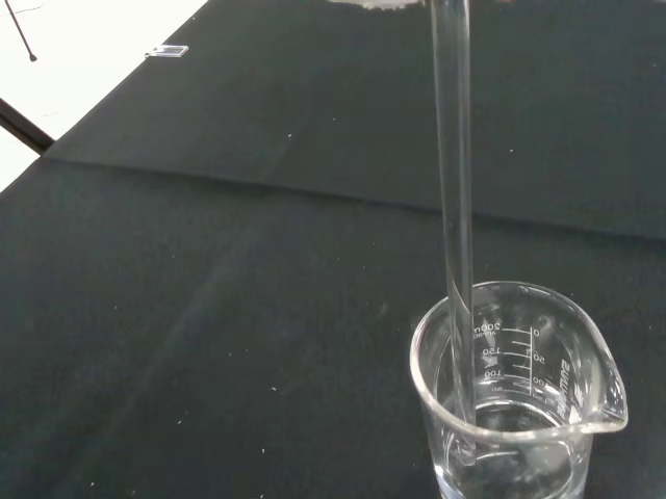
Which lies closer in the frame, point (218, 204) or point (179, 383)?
point (179, 383)

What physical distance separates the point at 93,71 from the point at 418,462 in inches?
92.91

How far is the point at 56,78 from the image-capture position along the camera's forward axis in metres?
2.362

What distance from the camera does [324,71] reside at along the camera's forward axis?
1.924 ft

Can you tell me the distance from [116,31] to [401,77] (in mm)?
2306

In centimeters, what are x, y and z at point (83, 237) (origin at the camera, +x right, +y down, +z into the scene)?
(-18.7, -1.0, 47.6)

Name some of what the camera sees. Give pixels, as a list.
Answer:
- small clear glass beaker [515, 394]
- glass rod [454, 207]

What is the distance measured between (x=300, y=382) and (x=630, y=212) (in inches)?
8.93

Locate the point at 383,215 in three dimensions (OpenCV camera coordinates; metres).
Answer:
(0.032, -0.024, 0.434)

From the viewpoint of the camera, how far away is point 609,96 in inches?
18.94

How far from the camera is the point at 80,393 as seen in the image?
37.3 centimetres

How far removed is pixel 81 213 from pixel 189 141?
0.352 feet

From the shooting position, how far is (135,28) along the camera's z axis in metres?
2.528

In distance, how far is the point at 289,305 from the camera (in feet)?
1.285

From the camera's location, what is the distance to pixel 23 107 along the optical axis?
7.339ft

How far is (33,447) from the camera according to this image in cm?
35.3

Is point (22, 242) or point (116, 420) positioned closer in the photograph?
point (116, 420)

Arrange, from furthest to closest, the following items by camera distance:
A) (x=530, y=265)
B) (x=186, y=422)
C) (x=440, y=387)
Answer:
(x=530, y=265) → (x=186, y=422) → (x=440, y=387)
